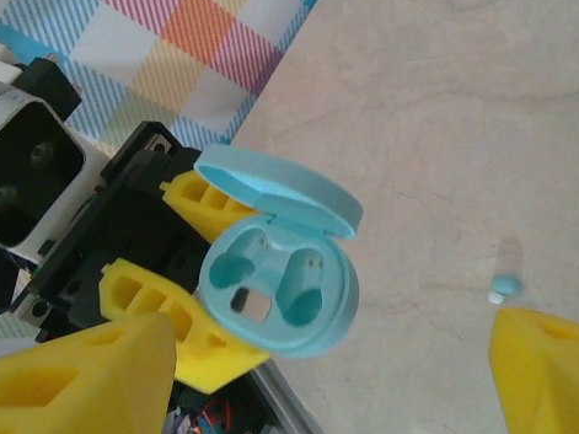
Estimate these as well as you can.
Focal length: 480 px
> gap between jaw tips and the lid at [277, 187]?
5.2 centimetres
